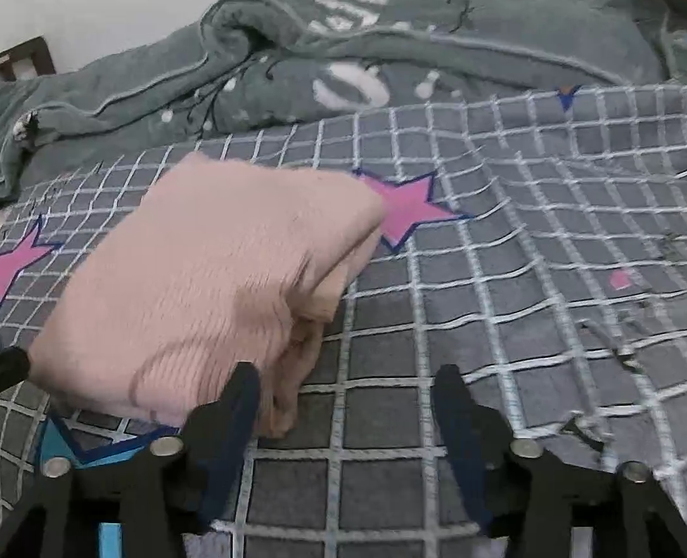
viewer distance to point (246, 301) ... 18.1 centimeters
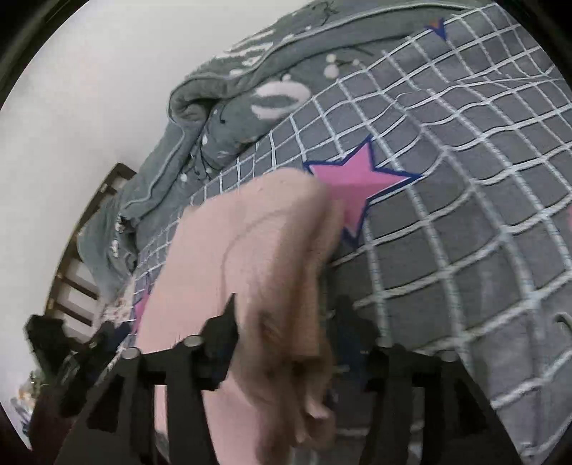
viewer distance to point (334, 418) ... 9.1 centimeters
